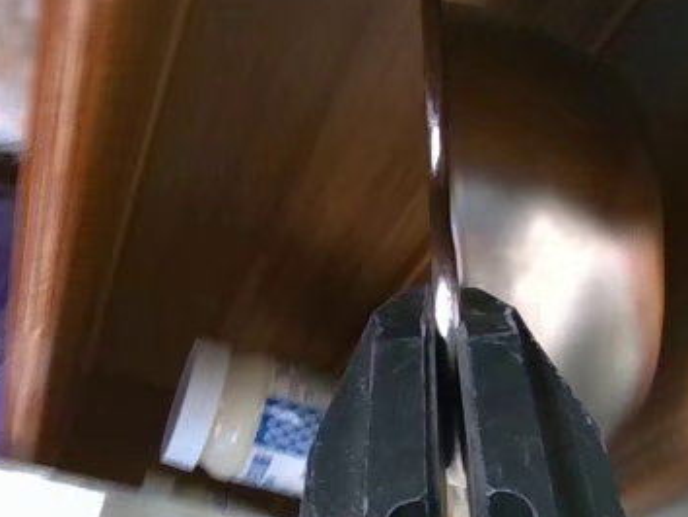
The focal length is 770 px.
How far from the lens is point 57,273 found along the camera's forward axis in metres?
0.163

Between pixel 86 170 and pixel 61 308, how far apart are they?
4.9cm

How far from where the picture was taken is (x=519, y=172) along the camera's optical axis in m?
0.121

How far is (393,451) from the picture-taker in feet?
0.259

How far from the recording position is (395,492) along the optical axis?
0.243 ft

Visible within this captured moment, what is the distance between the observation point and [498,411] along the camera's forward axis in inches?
3.24

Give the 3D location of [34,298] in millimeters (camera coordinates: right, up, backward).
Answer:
(-68, -9, -168)

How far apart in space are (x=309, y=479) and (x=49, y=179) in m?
0.085

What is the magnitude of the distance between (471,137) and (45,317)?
0.348 feet

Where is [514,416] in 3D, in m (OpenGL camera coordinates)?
(0.018, -0.017, -0.082)

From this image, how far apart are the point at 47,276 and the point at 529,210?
0.102 meters

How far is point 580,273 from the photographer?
0.124m

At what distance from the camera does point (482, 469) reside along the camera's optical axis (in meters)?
0.077

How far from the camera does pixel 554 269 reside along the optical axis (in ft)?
0.403
